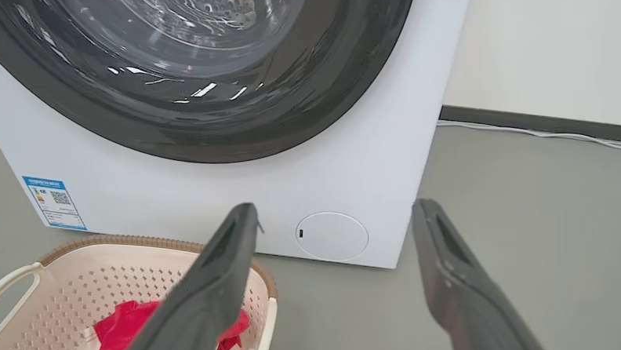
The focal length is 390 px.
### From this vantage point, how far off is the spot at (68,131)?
532 mm

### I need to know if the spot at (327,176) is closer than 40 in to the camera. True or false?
true

